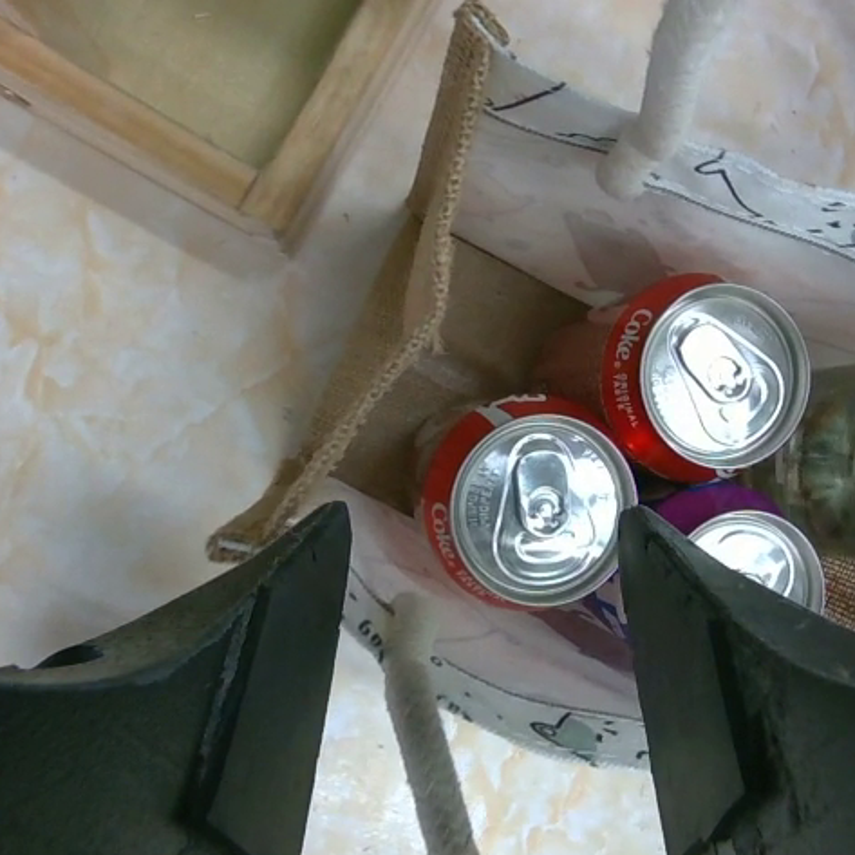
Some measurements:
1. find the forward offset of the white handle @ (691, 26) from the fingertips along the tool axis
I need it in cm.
3.4cm.
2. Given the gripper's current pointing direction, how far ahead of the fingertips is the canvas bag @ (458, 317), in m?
0.152m.
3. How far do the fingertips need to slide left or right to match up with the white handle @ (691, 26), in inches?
Right 1.2in.
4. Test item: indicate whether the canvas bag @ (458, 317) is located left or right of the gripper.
Left.
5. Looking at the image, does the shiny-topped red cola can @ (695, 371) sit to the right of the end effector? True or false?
True.
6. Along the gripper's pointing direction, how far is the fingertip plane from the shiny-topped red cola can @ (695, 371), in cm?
6.3cm.
